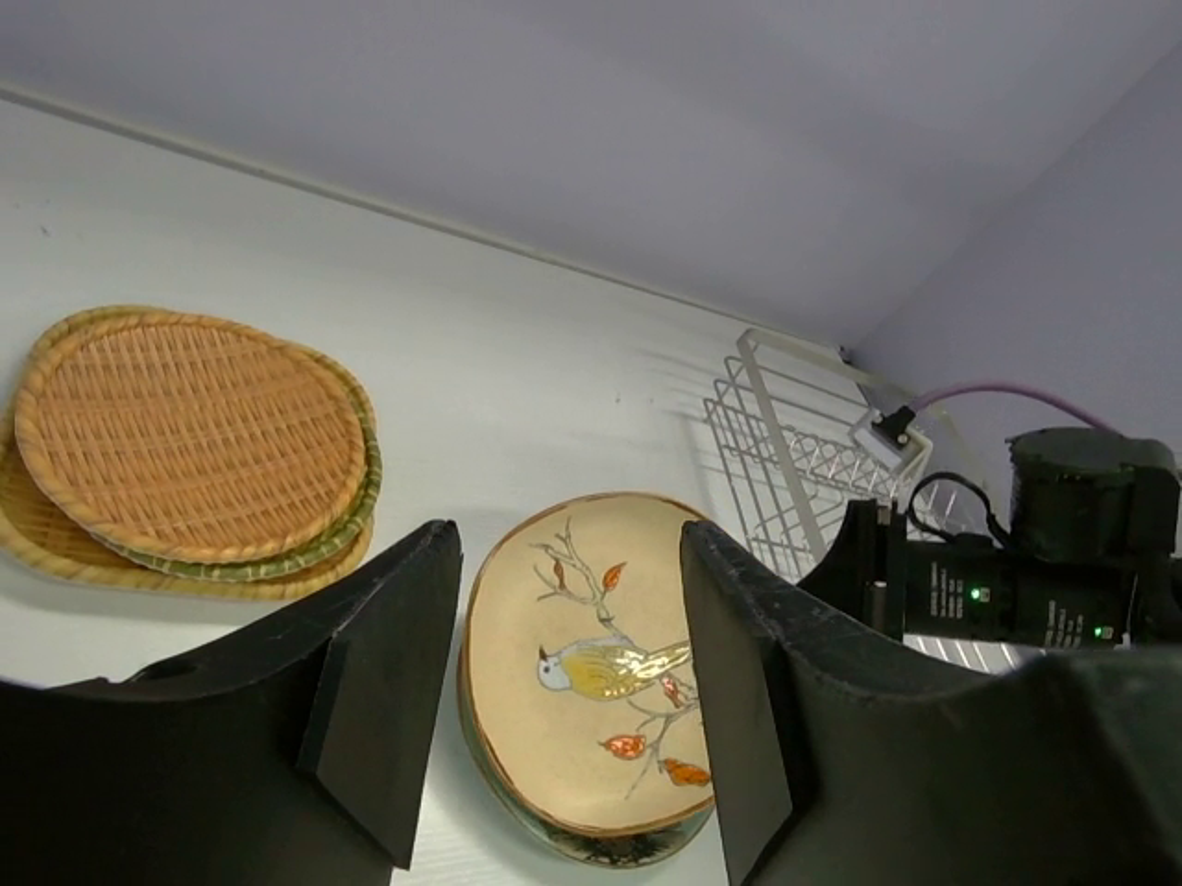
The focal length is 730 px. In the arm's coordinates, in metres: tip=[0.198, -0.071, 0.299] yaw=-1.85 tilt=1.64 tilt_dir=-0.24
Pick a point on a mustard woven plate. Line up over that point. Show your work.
Mustard woven plate: at (191, 438)
Spot straight below the gripper: (279, 863)
Offset right in the image ≈ -0.115 m
Offset up in the image ≈ 0.204 m
Image right, in the arm's axes = (cos(yaw), sin(yaw)) = (cos(-1.85), sin(-1.85)) = (-0.276, -0.961)
Image up, in the arm's axes = (-sin(yaw), cos(yaw)) = (0.961, -0.276)
Move = offset right × image right + offset up × image up = -0.115 × (-0.276, -0.961) + 0.204 × (0.961, -0.276) = (0.228, 0.054) m
New position = tip + move = (0.198, -0.071) + (0.228, 0.054) = (0.426, -0.017) m
Distance to move = √(0.228² + 0.054²) = 0.234 m
Lined up to begin with (within 0.02 m)? 0.234 ≥ 0.02, so no
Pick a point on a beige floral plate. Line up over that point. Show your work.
Beige floral plate: at (580, 715)
Spot straight below the gripper: (279, 863)
Offset right in the image ≈ 0.142 m
Offset up in the image ≈ 0.091 m
Image right, in the arm's axes = (cos(yaw), sin(yaw)) = (cos(-1.85), sin(-1.85)) = (-0.276, -0.961)
Image up, in the arm's axes = (-sin(yaw), cos(yaw)) = (0.961, -0.276)
Move = offset right × image right + offset up × image up = 0.142 × (-0.276, -0.961) + 0.091 × (0.961, -0.276) = (0.048, -0.162) m
New position = tip + move = (0.198, -0.071) + (0.048, -0.162) = (0.246, -0.233) m
Distance to move = √(0.048² + (-0.162)²) = 0.169 m
Lined up to begin with (within 0.02 m)? 0.169 ≥ 0.02, so no
